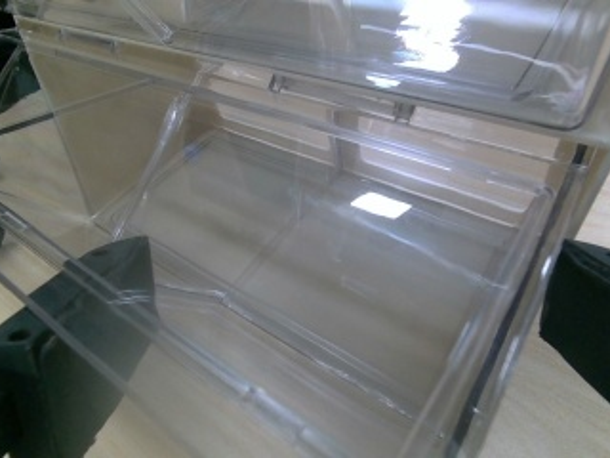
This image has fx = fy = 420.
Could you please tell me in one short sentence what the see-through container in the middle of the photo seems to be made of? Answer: It seems to be made of clear plastic.
Is it more than 20 cm from the camera to point column 204, row 128? Yes or no? Answer: Yes.
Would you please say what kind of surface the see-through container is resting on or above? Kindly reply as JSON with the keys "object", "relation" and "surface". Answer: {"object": "see-through container", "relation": "on or above", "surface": "light wood-look surface"}
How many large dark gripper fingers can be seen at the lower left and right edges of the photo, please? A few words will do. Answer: Two gripper fingers
Camera distance of point column 441, row 260? Give it in cm. Answer: ~22.4 cm.
Depth estimate for the drawer near column 309, row 277, please. Give it in cm. Answer: ~23.0 cm.
